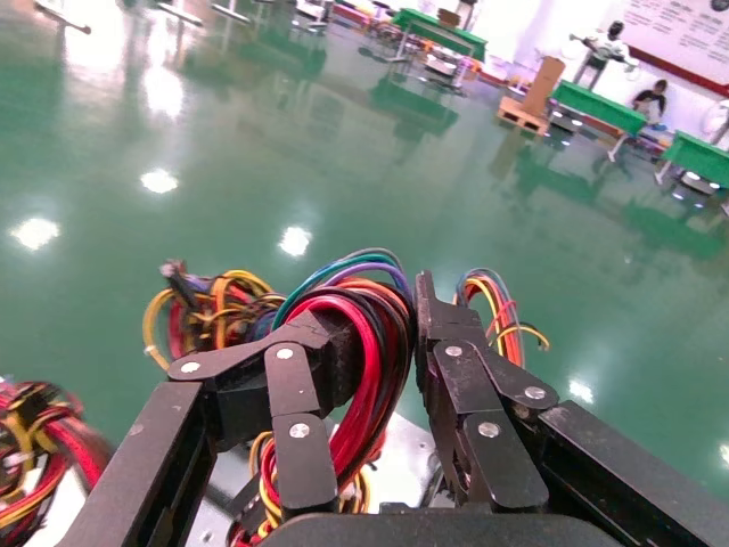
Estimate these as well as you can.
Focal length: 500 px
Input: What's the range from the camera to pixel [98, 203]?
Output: 1.99 m.
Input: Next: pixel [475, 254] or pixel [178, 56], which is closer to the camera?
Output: Pixel [475, 254].
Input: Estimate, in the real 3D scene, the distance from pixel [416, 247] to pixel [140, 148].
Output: 1.44 m.
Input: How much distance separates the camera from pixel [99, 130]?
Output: 2.42 m.
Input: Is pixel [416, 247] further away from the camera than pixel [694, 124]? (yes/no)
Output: No.
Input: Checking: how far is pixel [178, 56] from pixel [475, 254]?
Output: 2.54 m.
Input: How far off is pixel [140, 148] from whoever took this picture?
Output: 2.42 m.
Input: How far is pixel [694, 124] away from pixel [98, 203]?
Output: 6.81 m.
